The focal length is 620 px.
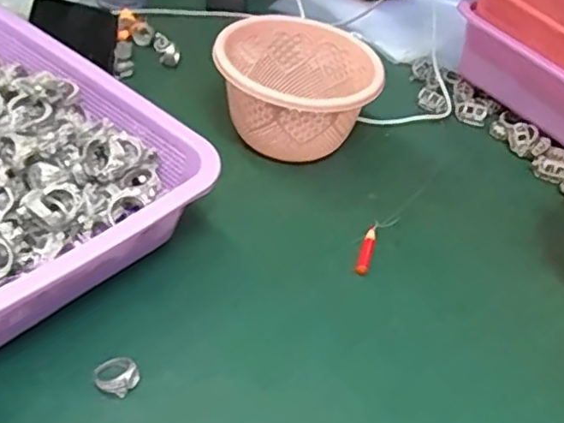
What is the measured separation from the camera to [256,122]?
548 mm

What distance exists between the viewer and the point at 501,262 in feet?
1.730

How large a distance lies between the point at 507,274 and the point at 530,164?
6.73 inches

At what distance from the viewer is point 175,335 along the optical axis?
1.384ft

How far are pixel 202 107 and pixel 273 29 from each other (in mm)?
108

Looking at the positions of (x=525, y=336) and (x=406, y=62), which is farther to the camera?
(x=406, y=62)

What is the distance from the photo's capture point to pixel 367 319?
46.0cm

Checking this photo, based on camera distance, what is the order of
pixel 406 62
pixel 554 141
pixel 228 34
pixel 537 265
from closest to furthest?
pixel 537 265 < pixel 228 34 < pixel 554 141 < pixel 406 62

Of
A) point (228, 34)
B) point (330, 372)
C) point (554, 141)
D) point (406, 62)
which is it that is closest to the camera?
point (330, 372)

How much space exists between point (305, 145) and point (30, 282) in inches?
11.30

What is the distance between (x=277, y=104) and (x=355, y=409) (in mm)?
253

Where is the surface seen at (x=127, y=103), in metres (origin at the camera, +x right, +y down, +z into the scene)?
(-0.116, -0.082, 0.480)

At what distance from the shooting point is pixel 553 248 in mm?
547

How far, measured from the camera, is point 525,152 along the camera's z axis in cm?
63.9

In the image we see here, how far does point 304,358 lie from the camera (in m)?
0.431

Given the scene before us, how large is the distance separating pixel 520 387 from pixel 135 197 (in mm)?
301

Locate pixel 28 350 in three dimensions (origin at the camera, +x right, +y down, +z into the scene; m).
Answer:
(-0.157, 0.087, 0.403)

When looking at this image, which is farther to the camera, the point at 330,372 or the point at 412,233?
the point at 412,233

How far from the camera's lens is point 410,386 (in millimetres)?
429

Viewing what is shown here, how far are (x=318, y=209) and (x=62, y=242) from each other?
232 millimetres

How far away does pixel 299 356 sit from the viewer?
1.414 ft

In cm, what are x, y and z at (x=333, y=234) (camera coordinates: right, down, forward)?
(4.3, 1.9, 51.4)

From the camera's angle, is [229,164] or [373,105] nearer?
[229,164]
